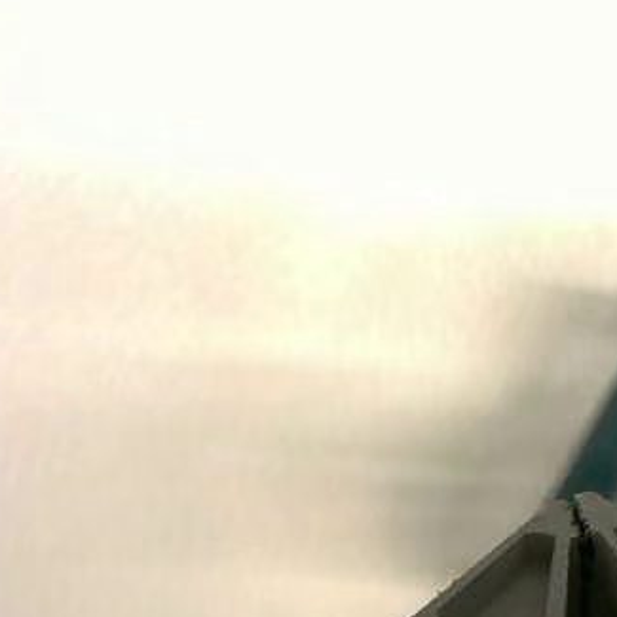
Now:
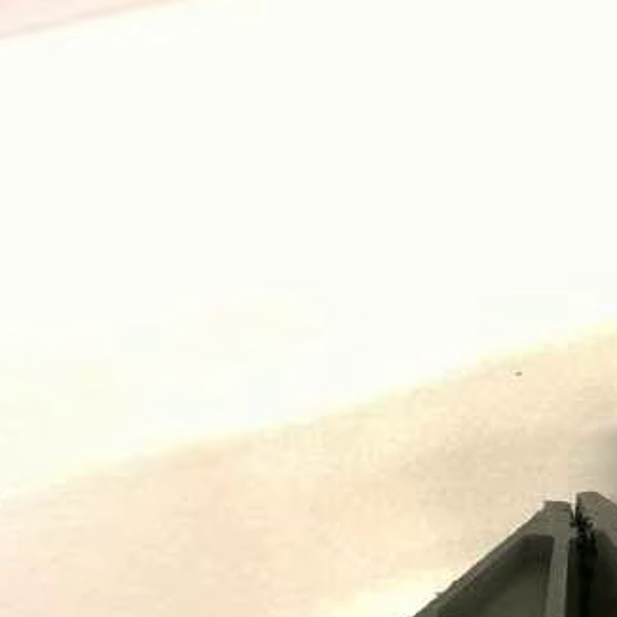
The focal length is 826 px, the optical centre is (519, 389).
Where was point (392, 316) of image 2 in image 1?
out of view
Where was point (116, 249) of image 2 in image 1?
[426, 12]
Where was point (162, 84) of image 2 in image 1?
out of view
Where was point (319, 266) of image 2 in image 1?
out of view
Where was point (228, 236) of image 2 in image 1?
[557, 50]
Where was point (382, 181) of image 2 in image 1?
out of view
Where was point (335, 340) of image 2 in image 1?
out of view
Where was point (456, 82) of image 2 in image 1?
out of view
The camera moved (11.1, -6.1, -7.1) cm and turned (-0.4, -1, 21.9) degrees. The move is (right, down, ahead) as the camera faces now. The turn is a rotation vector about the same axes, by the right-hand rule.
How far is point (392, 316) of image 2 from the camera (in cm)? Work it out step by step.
In image 1: out of view, so can't triangulate
Estimated depth ≈ 40.5 cm
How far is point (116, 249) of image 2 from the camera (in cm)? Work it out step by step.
In image 1: (426, 12)
Lens distortion: small
Without the rotation = (426, 12) rotated by (0.4, 1, -21.9) degrees = (305, 66)
Shift in x = 305 − 116 = 189 px
Pixels from centre = 305 − 519 = -214 px
Depth = (focal length × move right − pixels from centre × move ahead) ÷ shift = (826 × 11.1 − (-214) × (-7.1)) ÷ 189 = (9168.6 − 1519.4) ÷ 189 = 7649.2 ÷ 189 = 40.5 cm
